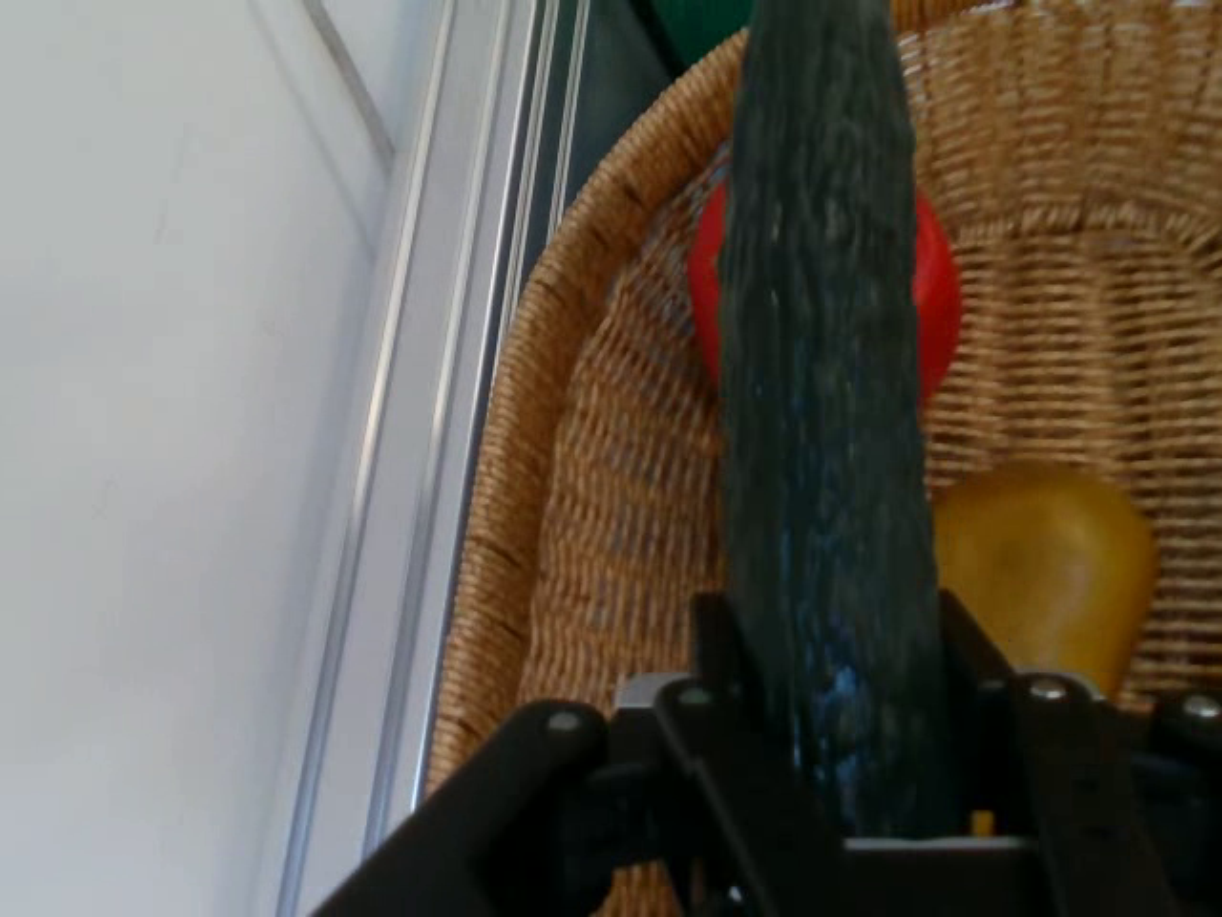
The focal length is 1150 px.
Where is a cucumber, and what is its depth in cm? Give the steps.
Pixel: (829, 533)
Edge pixels: (724, 426), (917, 413)
Size in the image = √((917 - 724)² + (426 - 413)²) = 193 px
Physical size ≈ 2.6 cm
Distance from the camera = focal length × physical size / size in the image = 1150 × 2.6 / 193 = 15.5 cm
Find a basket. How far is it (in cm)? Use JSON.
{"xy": [1066, 119], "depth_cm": 31.5}
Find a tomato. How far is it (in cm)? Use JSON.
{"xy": [936, 277], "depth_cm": 27.0}
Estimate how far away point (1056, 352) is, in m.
0.31
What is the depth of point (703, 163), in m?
0.31
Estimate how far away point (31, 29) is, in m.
0.34
